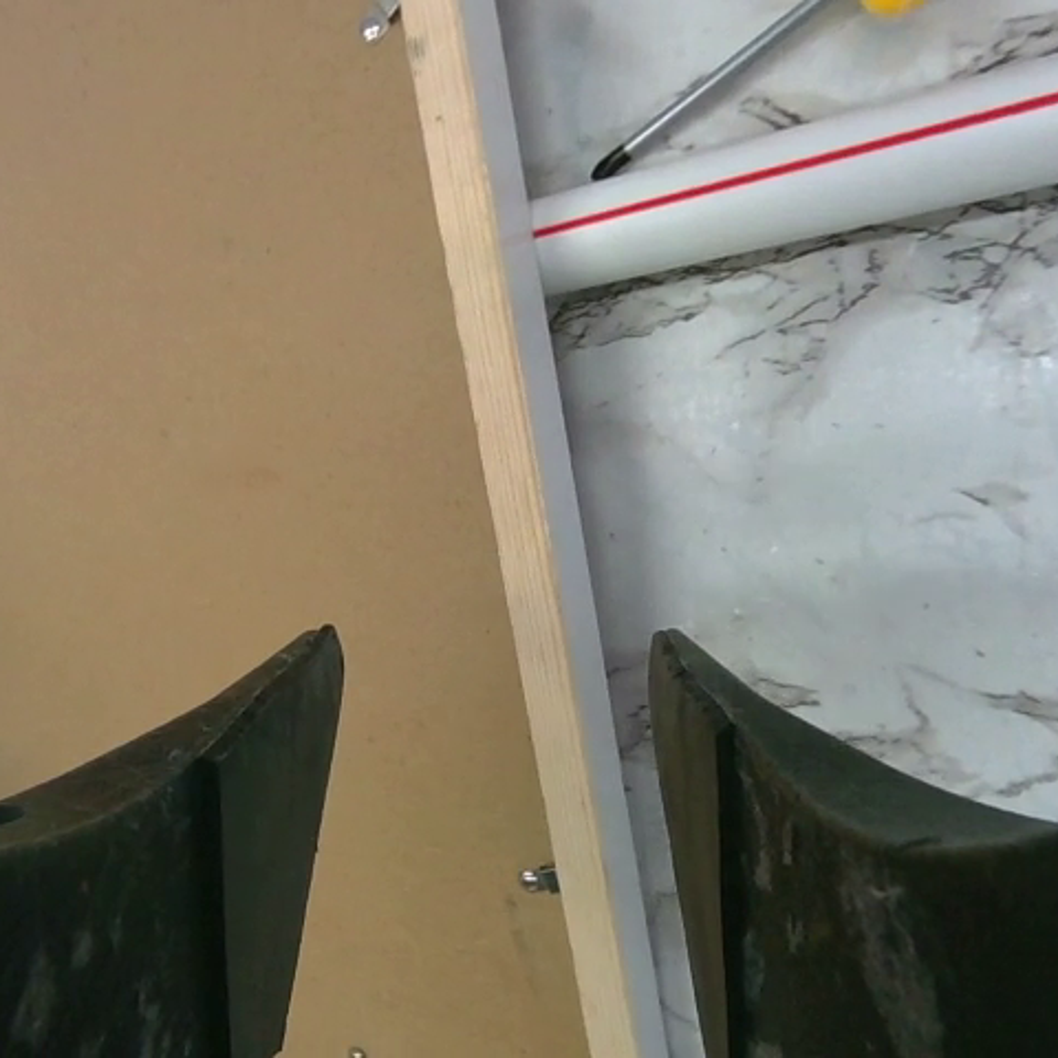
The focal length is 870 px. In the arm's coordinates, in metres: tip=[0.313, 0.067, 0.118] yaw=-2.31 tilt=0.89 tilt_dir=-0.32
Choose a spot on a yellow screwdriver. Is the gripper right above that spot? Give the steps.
Yellow screwdriver: pixel (642, 137)
Where the gripper would land: (672, 577)
Error right in the picture ≈ -0.005 m
Error up in the picture ≈ 0.117 m
Picture right, in the arm's axes = (cos(yaw), sin(yaw)) = (cos(-2.31), sin(-2.31)) = (-0.674, -0.739)
Picture up, in the arm's axes = (-sin(yaw), cos(yaw)) = (0.739, -0.674)
Move = error right · picture right + error up · picture up = -0.005 · (-0.674, -0.739) + 0.117 · (0.739, -0.674) = (0.090, -0.075) m
Goal = tip + move = (0.313, 0.067) + (0.090, -0.075) = (0.403, -0.008) m
Distance to move = √(0.090² + (-0.075)²) = 0.117 m
Lined up (within 0.02 m)? 0.117 ≥ 0.02, so no
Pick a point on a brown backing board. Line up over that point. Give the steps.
Brown backing board: pixel (137, 364)
Where the gripper would land: (672, 577)
Error right in the picture ≈ -0.161 m
Error up in the picture ≈ 0.065 m
Picture right, in the arm's axes = (cos(yaw), sin(yaw)) = (cos(-2.31), sin(-2.31)) = (-0.674, -0.739)
Picture up, in the arm's axes = (-sin(yaw), cos(yaw)) = (0.739, -0.674)
Move = error right · picture right + error up · picture up = -0.161 · (-0.674, -0.739) + 0.065 · (0.739, -0.674) = (0.157, 0.075) m
Goal = tip + move = (0.313, 0.067) + (0.157, 0.075) = (0.470, 0.142) m
Distance to move = √(0.157² + 0.075²) = 0.174 m
Lined up before the move (within 0.02 m)? 0.174 ≥ 0.02, so no
